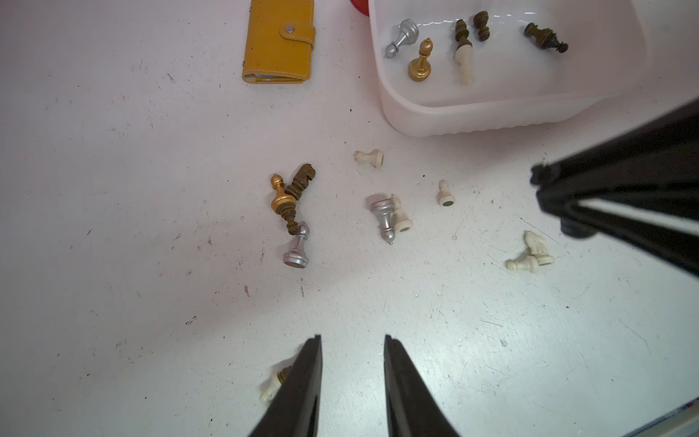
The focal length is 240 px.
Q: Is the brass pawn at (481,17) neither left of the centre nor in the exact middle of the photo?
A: yes
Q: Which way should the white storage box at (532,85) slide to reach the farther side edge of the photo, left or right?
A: left
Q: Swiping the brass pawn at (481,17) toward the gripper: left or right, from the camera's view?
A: left
